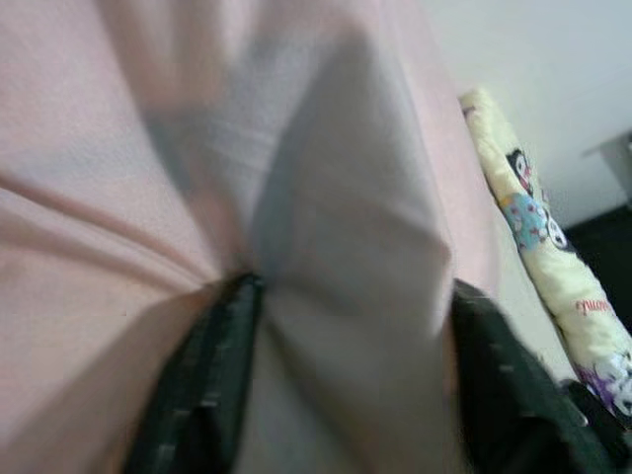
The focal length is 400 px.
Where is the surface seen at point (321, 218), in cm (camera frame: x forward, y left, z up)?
(9.7, -0.1, 0.4)

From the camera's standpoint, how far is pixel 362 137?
90mm

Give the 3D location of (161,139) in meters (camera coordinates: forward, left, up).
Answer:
(0.096, 0.038, 0.024)

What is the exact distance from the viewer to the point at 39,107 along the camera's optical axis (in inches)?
3.52

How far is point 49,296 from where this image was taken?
9.2 cm

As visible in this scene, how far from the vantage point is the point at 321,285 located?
0.10m

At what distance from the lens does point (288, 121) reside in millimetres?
94

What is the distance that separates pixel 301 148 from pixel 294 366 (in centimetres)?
5.3

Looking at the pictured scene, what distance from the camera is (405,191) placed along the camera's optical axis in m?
0.09

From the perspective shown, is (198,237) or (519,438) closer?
(519,438)

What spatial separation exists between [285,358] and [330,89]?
0.07 metres

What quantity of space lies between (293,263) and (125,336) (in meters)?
0.04

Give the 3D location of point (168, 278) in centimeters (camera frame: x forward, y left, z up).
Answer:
(9.4, 3.5, -1.0)

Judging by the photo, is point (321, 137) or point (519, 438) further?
point (321, 137)

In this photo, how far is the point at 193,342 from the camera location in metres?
0.08

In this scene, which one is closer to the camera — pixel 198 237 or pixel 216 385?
pixel 216 385

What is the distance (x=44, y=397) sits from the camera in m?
0.08

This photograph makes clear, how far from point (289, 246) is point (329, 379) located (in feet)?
0.11

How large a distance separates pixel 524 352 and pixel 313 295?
0.05 meters

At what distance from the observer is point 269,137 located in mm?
95

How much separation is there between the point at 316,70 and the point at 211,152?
31mm
